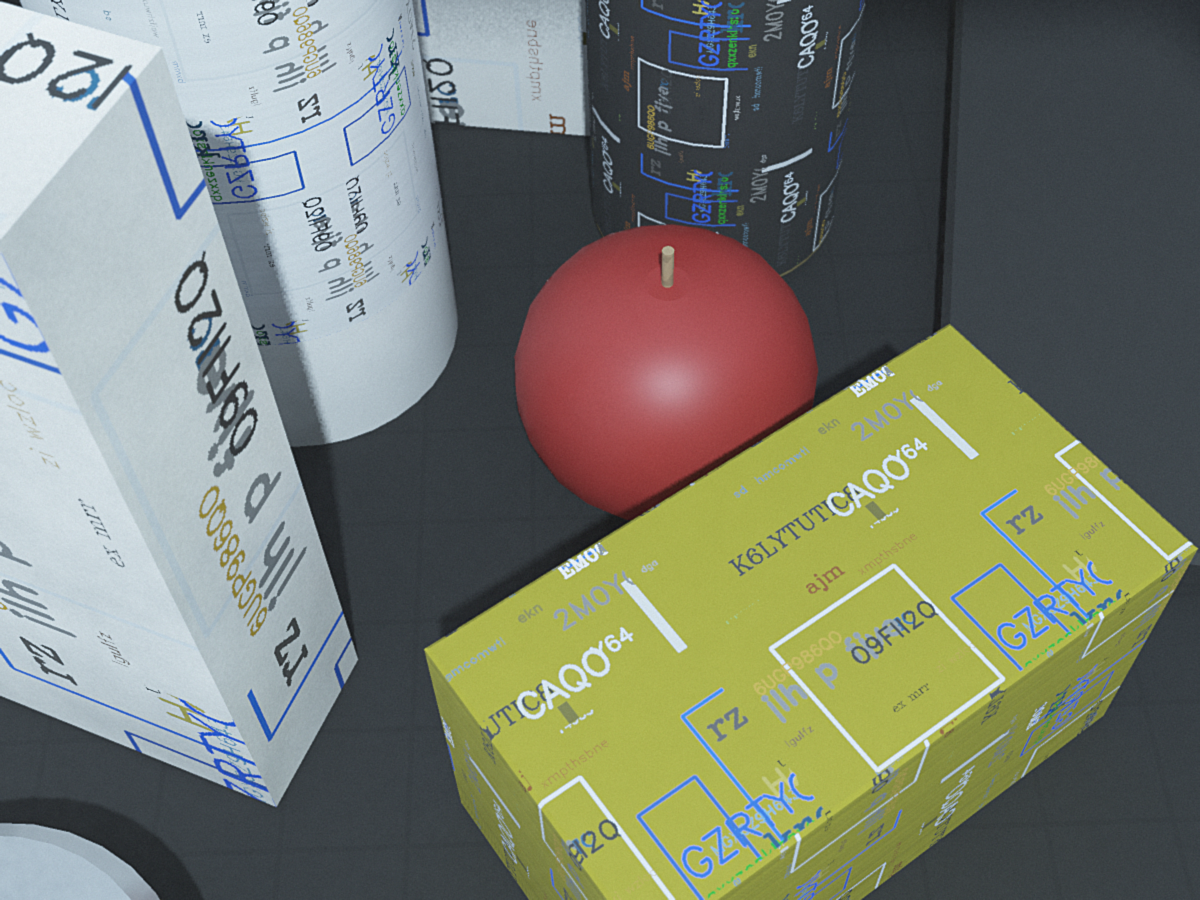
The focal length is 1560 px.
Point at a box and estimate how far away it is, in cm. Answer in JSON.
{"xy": [809, 649], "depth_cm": 27.1}
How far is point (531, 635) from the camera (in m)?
0.273
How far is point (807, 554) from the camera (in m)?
0.282
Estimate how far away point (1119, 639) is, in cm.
29.5
